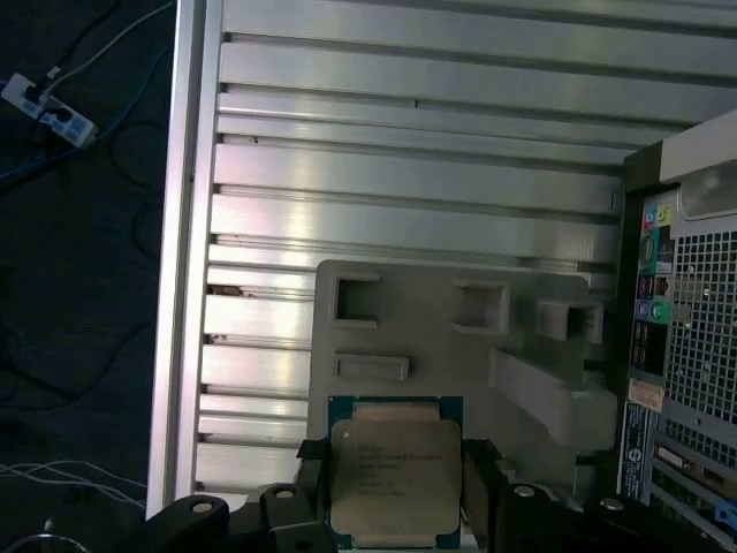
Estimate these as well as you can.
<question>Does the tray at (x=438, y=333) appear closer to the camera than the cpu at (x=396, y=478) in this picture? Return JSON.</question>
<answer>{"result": false}</answer>
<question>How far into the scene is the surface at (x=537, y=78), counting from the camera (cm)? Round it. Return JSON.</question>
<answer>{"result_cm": 36}</answer>
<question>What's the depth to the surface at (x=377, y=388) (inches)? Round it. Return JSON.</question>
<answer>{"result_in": 14}</answer>
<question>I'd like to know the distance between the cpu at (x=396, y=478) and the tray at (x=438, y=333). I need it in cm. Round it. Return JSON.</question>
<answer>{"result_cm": 22}</answer>
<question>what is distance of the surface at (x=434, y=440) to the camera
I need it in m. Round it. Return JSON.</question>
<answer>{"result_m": 0.14}</answer>
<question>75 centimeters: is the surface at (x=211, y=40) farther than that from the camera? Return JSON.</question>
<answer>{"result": false}</answer>
